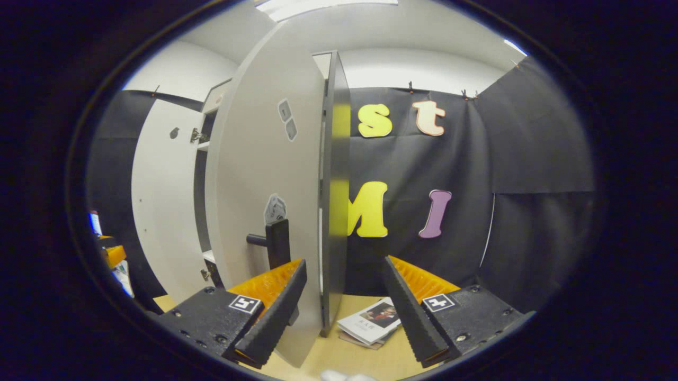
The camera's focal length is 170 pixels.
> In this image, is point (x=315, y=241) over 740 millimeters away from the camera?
No
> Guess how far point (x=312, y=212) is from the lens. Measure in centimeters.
Around 30.3 centimeters
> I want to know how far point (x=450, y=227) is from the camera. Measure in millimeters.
Around 729 millimeters
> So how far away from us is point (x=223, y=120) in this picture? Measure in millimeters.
Around 94 millimeters
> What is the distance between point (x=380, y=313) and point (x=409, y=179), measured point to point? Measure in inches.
Around 27.4 inches
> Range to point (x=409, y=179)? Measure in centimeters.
Around 77.7 centimeters
